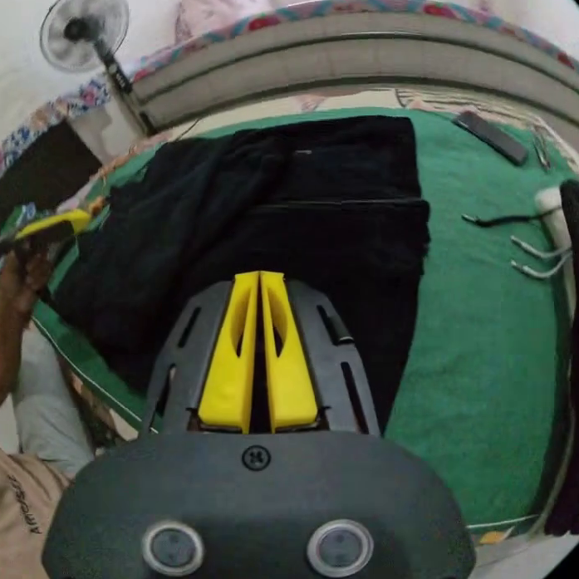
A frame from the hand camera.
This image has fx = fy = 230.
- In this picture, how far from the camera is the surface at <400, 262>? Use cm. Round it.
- ~30 centimeters
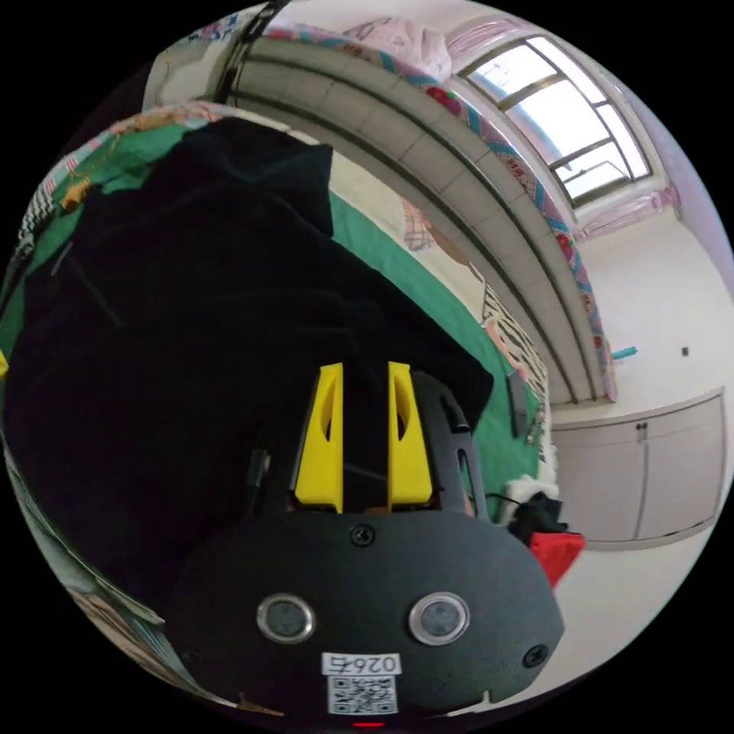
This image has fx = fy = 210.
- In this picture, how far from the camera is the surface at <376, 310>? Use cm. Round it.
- ~32 centimeters
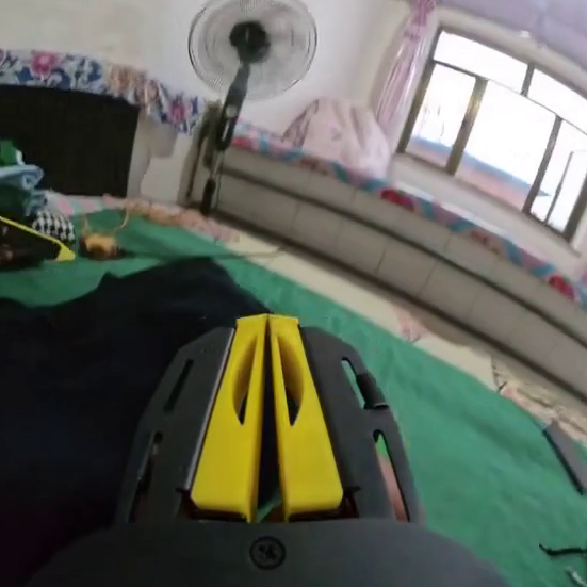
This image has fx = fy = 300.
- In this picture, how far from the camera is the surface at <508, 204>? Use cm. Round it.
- ~294 centimeters
